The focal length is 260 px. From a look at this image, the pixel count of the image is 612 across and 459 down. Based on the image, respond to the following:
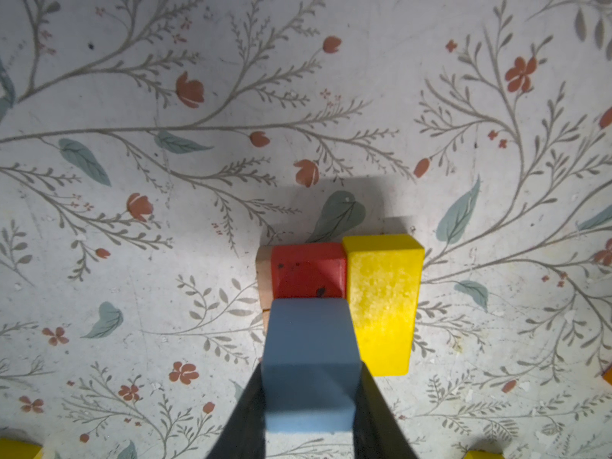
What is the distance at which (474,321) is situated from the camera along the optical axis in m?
0.147

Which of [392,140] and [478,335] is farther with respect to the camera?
[478,335]

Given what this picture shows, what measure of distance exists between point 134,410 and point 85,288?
82mm

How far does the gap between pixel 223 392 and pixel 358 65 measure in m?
0.178

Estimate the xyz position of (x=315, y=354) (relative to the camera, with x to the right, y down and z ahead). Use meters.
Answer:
(0.003, 0.036, 0.080)

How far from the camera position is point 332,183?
4.66 inches

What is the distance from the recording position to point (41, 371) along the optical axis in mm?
148

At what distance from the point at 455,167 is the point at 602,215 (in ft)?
0.276

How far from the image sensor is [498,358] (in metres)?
0.157

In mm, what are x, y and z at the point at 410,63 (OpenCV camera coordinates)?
(42, -63, 103)

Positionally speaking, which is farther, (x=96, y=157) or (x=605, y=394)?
(x=605, y=394)

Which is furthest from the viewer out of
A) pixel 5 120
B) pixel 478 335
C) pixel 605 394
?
pixel 605 394

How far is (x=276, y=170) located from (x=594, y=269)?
0.585 ft

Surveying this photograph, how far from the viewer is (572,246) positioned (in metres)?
0.133

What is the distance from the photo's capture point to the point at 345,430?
0.274ft

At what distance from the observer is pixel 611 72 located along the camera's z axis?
107 millimetres

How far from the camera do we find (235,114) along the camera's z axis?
4.23 inches

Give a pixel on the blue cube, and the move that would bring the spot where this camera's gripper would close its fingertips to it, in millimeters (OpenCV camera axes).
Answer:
(309,342), offset (1, -17, -11)
